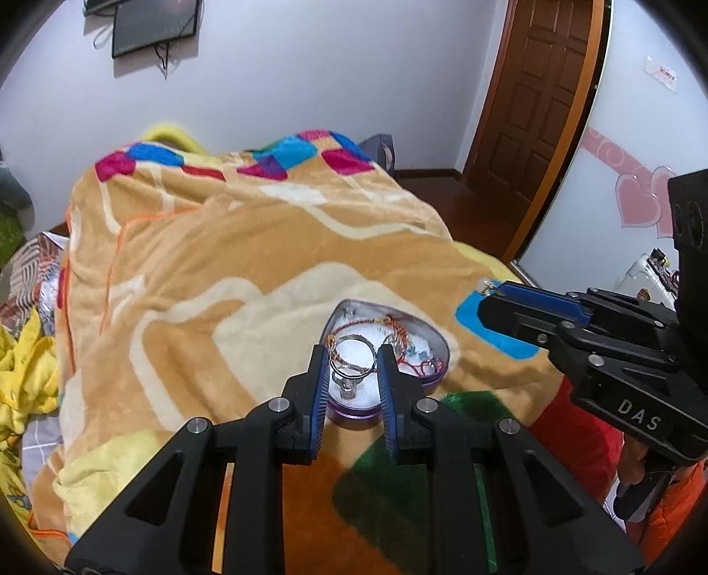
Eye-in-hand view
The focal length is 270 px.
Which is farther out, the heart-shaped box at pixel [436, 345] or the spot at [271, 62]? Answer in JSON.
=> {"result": "spot at [271, 62]"}
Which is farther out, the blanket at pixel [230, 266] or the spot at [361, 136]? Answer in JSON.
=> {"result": "spot at [361, 136]"}
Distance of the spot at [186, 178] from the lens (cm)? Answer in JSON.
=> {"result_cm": 40.6}
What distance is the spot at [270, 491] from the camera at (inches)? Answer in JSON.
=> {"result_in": 1.9}
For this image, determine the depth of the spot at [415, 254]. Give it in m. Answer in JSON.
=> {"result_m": 0.320}
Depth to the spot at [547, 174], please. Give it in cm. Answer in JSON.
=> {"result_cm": 84.9}
